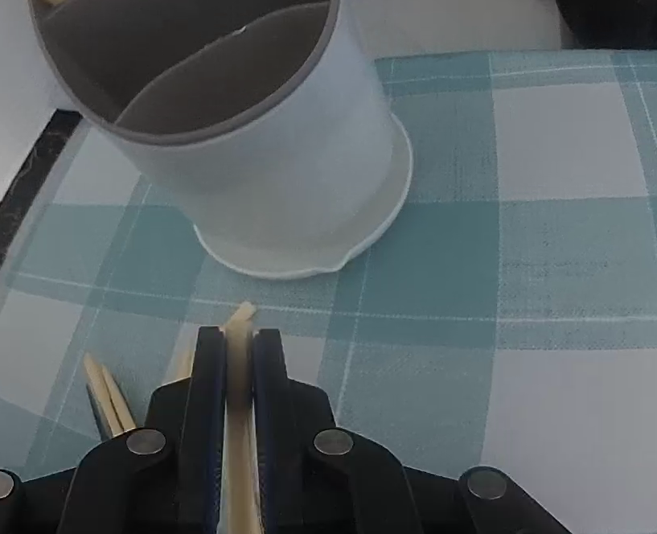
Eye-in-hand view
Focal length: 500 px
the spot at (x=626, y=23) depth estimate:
32 cm
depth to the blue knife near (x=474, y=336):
can't see any blue knife
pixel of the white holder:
(x=268, y=139)
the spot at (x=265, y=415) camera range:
9 cm
